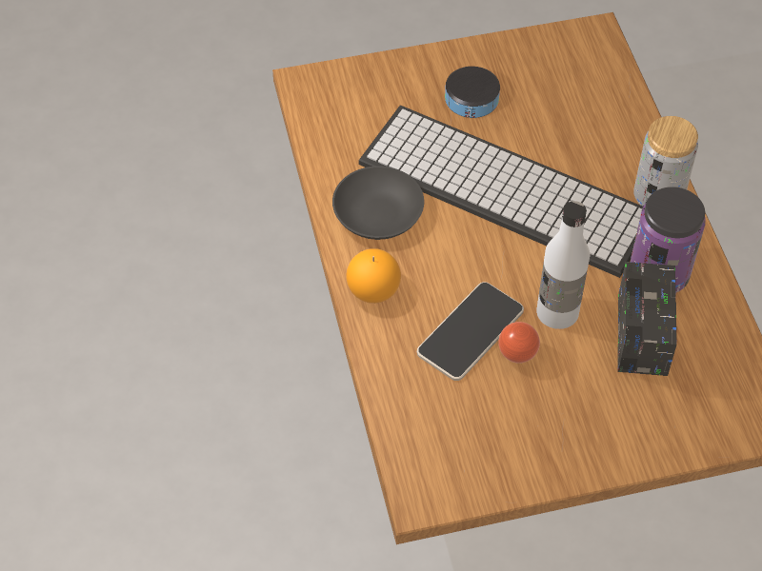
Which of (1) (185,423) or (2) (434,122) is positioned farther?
(1) (185,423)

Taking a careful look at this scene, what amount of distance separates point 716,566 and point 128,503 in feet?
3.436

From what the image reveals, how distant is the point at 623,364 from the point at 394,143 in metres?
0.508

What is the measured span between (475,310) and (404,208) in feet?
0.691

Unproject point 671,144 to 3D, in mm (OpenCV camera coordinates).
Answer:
(411, -200, 2138)

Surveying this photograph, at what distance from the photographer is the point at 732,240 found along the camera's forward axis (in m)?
3.056

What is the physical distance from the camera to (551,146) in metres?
2.322

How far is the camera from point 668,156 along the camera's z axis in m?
2.140

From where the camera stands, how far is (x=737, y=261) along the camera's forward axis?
3025mm

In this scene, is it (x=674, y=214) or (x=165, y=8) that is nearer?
(x=674, y=214)

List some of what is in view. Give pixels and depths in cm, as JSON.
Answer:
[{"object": "ball", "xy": [519, 342], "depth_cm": 204.8}, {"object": "phone", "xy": [470, 331], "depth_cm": 211.1}]

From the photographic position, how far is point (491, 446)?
2013mm

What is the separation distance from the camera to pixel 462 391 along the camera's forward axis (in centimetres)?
206.3

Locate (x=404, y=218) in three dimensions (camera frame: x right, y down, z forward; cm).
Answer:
(3.4, -9.9, 223.1)

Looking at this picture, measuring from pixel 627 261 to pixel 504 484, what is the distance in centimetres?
40.5

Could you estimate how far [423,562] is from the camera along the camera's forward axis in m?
2.641

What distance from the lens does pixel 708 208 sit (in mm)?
3103

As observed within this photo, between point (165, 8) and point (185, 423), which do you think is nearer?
point (185, 423)
